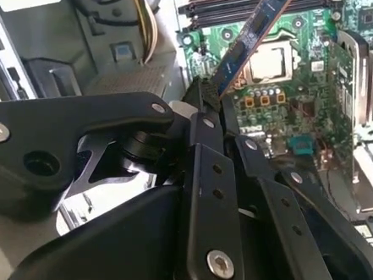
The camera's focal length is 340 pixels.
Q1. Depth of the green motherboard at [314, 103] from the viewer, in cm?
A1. Roughly 38.9 cm

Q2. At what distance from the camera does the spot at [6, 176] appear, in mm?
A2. Roughly 65 mm

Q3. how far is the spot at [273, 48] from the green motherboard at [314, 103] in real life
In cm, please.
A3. Roughly 8.8 cm

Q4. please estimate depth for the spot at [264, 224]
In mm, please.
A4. Roughly 86 mm

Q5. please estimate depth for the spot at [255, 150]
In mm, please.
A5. Roughly 122 mm

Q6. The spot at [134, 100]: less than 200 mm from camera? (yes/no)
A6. Yes

